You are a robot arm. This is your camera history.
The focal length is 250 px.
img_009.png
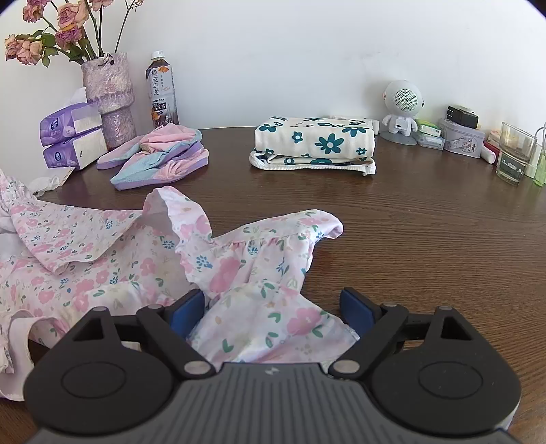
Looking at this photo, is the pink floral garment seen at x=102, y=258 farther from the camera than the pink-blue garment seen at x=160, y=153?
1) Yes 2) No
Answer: 2) No
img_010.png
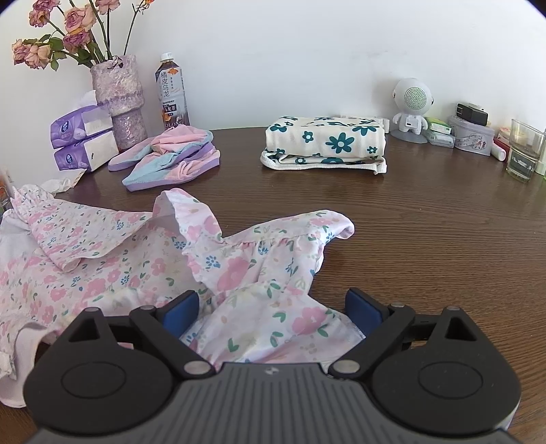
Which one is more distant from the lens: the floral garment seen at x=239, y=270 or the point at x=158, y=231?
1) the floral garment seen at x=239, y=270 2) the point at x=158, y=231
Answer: 2) the point at x=158, y=231
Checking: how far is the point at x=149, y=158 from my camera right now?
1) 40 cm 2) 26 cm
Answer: 1) 40 cm
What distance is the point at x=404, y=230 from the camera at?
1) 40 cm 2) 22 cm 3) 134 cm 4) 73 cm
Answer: 2) 22 cm
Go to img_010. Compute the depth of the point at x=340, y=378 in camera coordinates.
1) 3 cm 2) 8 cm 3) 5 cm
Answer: 3) 5 cm
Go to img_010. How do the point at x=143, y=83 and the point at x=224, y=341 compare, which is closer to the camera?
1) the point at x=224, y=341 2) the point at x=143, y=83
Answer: 1) the point at x=224, y=341
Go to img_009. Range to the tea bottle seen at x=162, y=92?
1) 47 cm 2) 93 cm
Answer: 1) 47 cm
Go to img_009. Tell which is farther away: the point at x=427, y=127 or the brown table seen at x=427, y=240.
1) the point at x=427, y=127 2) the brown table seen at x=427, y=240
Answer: 1) the point at x=427, y=127
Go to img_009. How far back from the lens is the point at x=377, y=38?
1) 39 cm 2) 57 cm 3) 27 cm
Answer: 1) 39 cm
